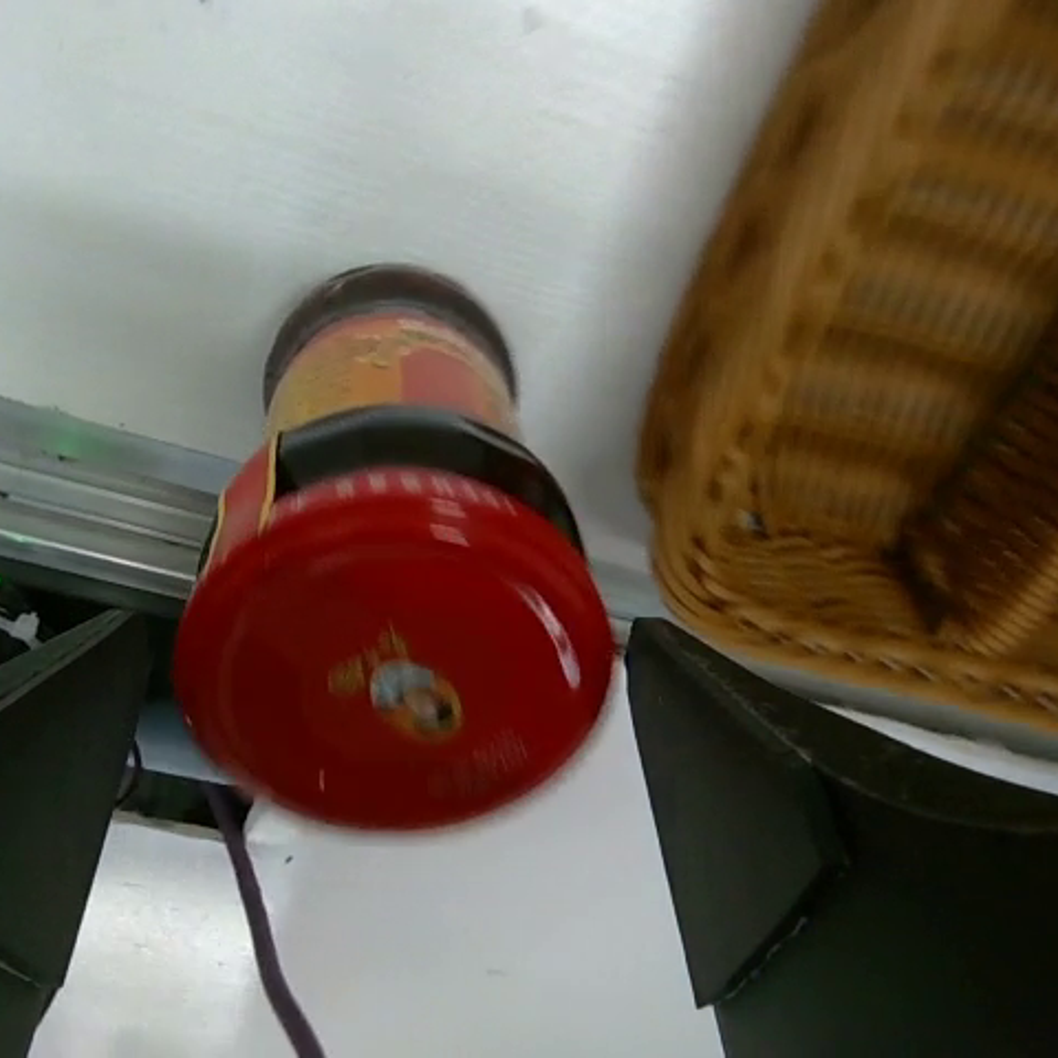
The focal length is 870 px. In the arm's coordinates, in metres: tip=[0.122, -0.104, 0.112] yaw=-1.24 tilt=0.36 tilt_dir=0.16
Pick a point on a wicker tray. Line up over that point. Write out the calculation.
Wicker tray: pixel (887, 439)
Where the gripper would land: (382, 634)
Gap right in the image ≈ 0.147 m
Gap up in the image ≈ -0.012 m, ignoring height (the point only appears above the landing spot because of the viewpoint)
Image right, in the arm's axes = (cos(yaw), sin(yaw)) = (cos(-1.24), sin(-1.24)) = (0.325, -0.946)
Image up, in the arm's axes = (-sin(yaw), cos(yaw)) = (0.946, 0.325)
Move = gap right · image right + gap up · image up = 0.147 · (0.325, -0.946) + (-0.012) · (0.946, 0.325) = (0.036, -0.143) m
New position = tip + move = (0.122, -0.104) + (0.036, -0.143) = (0.158, -0.247) m
Distance to move = √(0.036² + (-0.143)²) = 0.147 m
Lined up already (within 0.02 m)? 0.147 ≥ 0.02, so no
